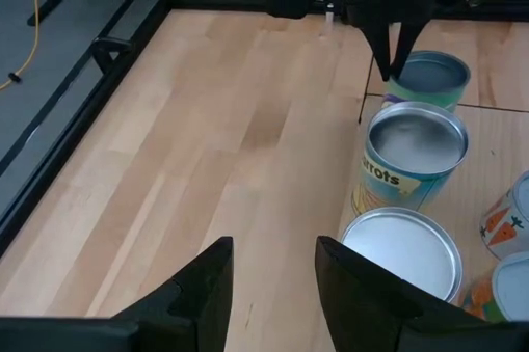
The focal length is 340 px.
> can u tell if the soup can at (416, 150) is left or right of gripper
Right.
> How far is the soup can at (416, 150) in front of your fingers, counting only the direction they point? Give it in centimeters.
14.0 cm.
